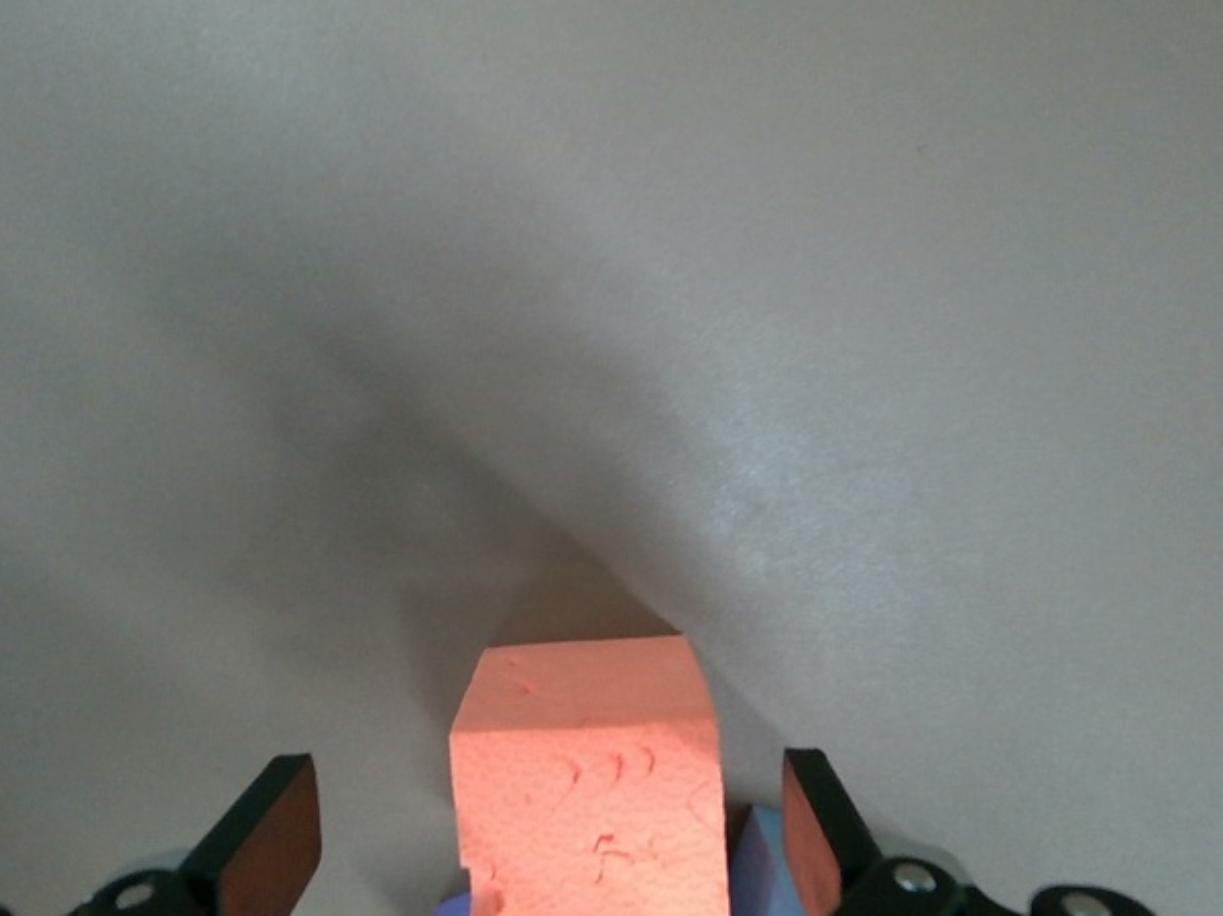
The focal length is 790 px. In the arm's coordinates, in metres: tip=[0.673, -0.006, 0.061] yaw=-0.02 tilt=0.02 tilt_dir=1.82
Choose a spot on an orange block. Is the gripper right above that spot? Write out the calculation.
Orange block: at (589, 782)
Where the gripper would land: (552, 756)
Gap right in the image ≈ 0.008 m
Gap up in the image ≈ -0.006 m
Image right, in the arm's axes = (cos(yaw), sin(yaw)) = (cos(-0.02), sin(-0.02)) = (1.000, -0.020)
Image up, in the arm's axes = (-sin(yaw), cos(yaw)) = (0.020, 1.000)
Move = gap right · image right + gap up · image up = 0.008 · (1.000, -0.020) + (-0.006) · (0.020, 1.000) = (0.008, -0.006) m
Target = tip + move = (0.673, -0.006) + (0.008, -0.006) = (0.681, -0.012) m
Length of the move = √(0.008² + (-0.006)²) = 0.010 m
Lined up (within 0.02 m)? 0.010 < 0.02, so yes
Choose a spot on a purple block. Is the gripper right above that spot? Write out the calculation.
Purple block: at (766, 884)
Where the gripper would land: (552, 756)
Gap right in the image ≈ 0.052 m
Gap up in the image ≈ -0.047 m
Image right, in the arm's axes = (cos(yaw), sin(yaw)) = (cos(-0.02), sin(-0.02)) = (1.000, -0.020)
Image up, in the arm's axes = (-sin(yaw), cos(yaw)) = (0.020, 1.000)
Move = gap right · image right + gap up · image up = 0.052 · (1.000, -0.020) + (-0.047) · (0.020, 1.000) = (0.051, -0.048) m
Target = tip + move = (0.673, -0.006) + (0.051, -0.048) = (0.724, -0.054) m
Length of the move = √(0.051² + (-0.048)²) = 0.070 m
Lined up (within 0.02 m)? 0.070 ≥ 0.02, so no
